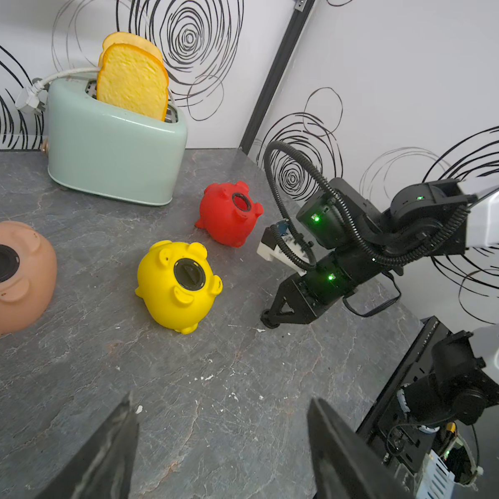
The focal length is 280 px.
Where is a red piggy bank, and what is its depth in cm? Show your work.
Pixel: (230, 213)
Opposite edges: (212, 236), (245, 183)
Span in pixels = sqrt((245 - 212)**2 + (236 - 183)**2) = 62 px
Physical span ~ 12.0 cm
Depth = focal length * physical span / span in pixels = 280 * 12.0 / 62 = 54.2 cm
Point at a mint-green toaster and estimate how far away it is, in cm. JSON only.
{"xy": [114, 153], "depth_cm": 47.0}
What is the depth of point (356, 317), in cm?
57.8
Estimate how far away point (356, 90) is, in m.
0.708
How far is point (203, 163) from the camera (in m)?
0.783
